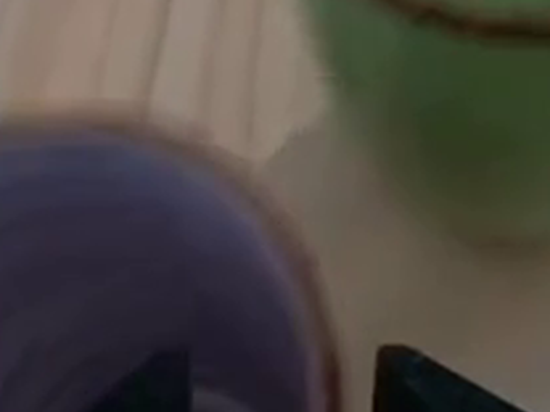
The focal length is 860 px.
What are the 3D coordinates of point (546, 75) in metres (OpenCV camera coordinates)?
(0.039, -0.019, 0.129)

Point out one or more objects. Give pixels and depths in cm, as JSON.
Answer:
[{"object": "lavender mug", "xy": [3, 394], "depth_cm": 14.6}]

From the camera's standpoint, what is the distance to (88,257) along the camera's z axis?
0.14m

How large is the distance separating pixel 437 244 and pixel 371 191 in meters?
0.02

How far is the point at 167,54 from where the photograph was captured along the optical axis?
44.4 cm

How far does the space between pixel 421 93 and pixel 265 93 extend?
0.28 meters

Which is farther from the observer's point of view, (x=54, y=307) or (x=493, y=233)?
(x=493, y=233)

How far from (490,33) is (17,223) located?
2.99 inches

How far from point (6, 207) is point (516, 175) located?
0.09 meters

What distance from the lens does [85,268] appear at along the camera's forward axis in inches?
5.60

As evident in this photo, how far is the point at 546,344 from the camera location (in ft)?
0.66

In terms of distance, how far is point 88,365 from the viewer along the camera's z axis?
155 mm

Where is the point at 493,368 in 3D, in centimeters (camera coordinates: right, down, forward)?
(5.0, 3.8, 20.0)

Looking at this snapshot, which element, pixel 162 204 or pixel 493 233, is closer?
pixel 162 204

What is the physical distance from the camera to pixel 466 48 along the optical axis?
0.420 feet

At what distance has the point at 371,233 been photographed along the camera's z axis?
0.721 feet

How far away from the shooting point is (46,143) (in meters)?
0.12
